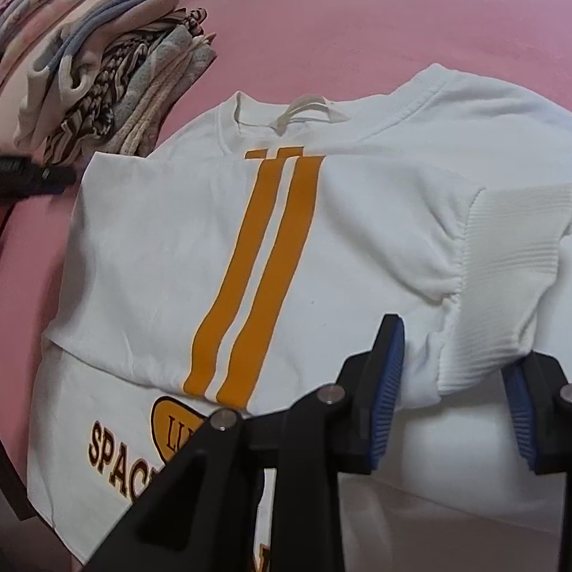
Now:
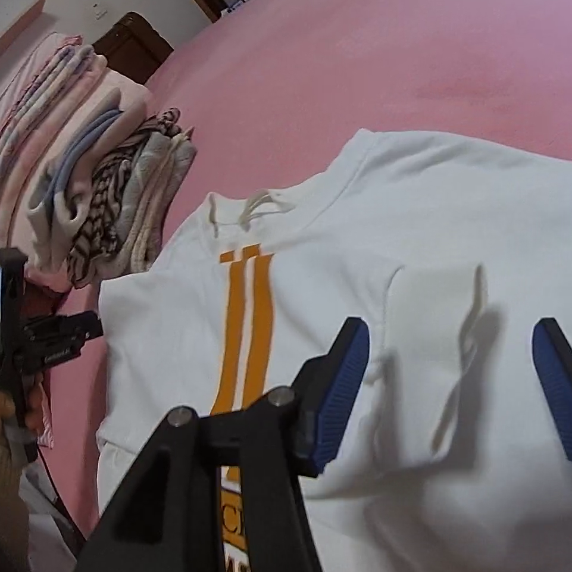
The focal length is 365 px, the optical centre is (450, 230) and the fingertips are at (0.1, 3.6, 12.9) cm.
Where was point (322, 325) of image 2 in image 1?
[382, 233]
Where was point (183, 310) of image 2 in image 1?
[185, 205]
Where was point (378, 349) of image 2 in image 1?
[457, 264]
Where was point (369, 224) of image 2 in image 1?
[438, 150]
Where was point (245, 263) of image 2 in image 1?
[283, 161]
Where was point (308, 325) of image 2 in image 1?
[363, 233]
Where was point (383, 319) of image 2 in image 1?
[463, 235]
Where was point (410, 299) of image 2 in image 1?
[495, 217]
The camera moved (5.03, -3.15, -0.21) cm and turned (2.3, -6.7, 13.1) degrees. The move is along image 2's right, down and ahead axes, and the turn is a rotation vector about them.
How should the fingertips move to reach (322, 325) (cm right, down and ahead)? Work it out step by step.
Same point in image 1: (382, 233)
Lens distortion: too large to triangulate
Depth by eye ≈ 16.4 cm
Right of the camera ≈ -6.2 cm
Down from the camera ≈ 4.6 cm
Offset = (right, down, depth) − fingertips = (-6.2, 4.6, 16.4) − (0.1, 3.6, 12.9) = (-6.3, 1.0, 3.5) cm
Would the fingertips close on that exact spot? no
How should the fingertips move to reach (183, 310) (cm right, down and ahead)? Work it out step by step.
Same point in image 1: (185, 205)
Lens distortion: too large to triangulate
Depth by eye ≈ 23.0 cm
Right of the camera ≈ -21.5 cm
Down from the camera ≈ 6.4 cm
Offset = (right, down, depth) − fingertips = (-21.5, 6.4, 23.0) − (0.1, 3.6, 12.9) = (-21.6, 2.8, 10.1) cm
Would the fingertips close on that exact spot? no
